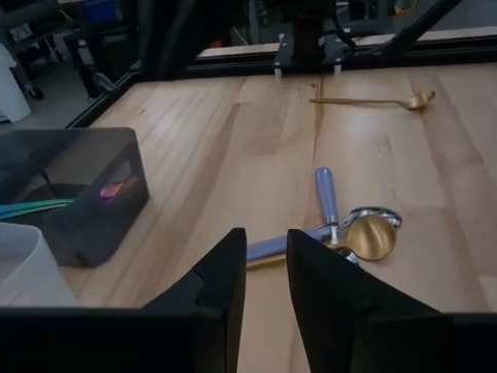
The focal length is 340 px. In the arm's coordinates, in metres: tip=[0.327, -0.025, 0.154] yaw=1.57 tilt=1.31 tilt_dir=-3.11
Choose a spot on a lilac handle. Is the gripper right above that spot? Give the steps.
Lilac handle: at (269, 248)
Spot straight below the gripper: below the picture
Offset right in the picture ≈ 0.000 m
Offset up in the picture ≈ 0.145 m
Picture right, in the arm's axes = (cos(yaw), sin(yaw)) = (cos(1.57), sin(1.57)) = (0.001, 1.000)
Picture up, in the arm's axes = (-sin(yaw), cos(yaw)) = (-1.000, 0.001)
Move = offset right × picture right + offset up × picture up = 0.000 × (0.001, 1.000) + 0.145 × (-1.000, 0.001) = (-0.145, 0.000) m
Goal = tip + move = (0.327, -0.025) + (-0.145, 0.000) = (0.182, -0.025) m
Length of the move = √((-0.145)² + 0.000²) = 0.145 m
Lined up (within 0.02 m)? 0.145 ≥ 0.02, so no
